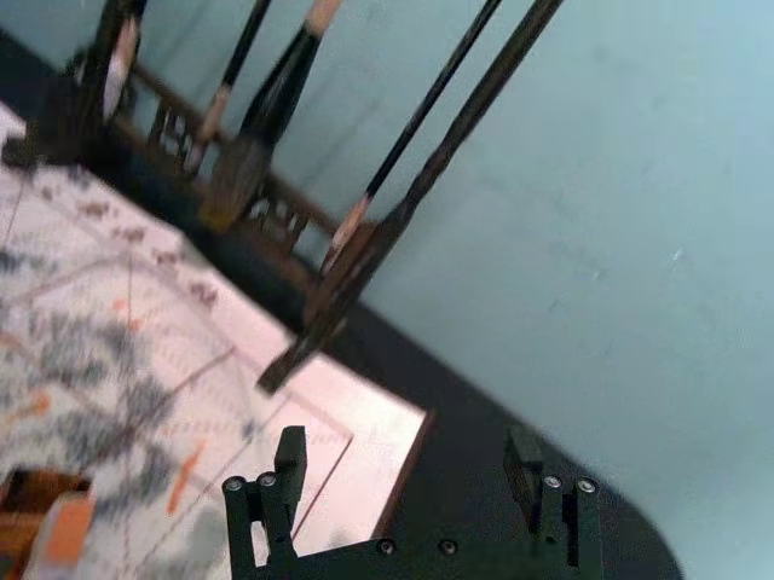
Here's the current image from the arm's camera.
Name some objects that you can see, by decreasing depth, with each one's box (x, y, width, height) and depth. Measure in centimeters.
dark wooden brush rack: [110, 63, 264, 260], 33.6 cm
paint brush: [185, 0, 86, 173], 31.0 cm
paint brush: [200, 0, 141, 231], 29.6 cm
white patterned board: [0, 166, 424, 413], 26.8 cm

